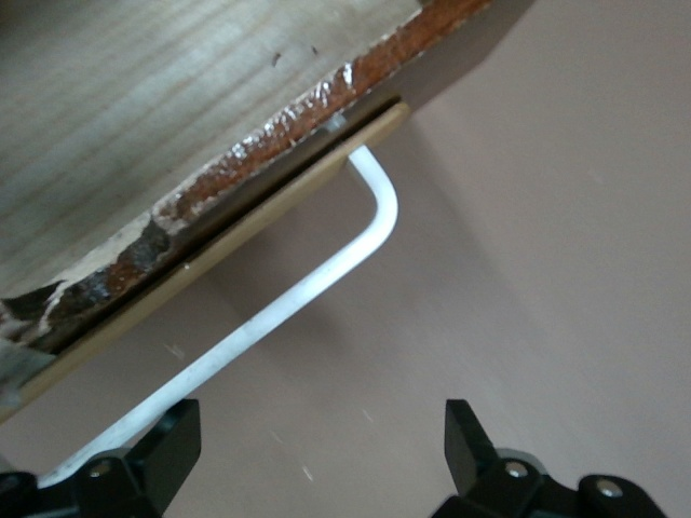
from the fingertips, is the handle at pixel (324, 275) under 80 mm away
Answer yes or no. yes
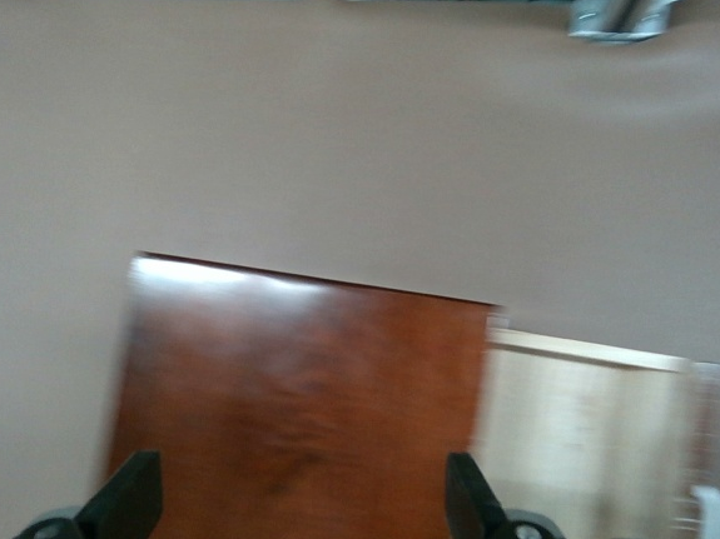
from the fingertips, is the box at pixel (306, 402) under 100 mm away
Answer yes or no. no
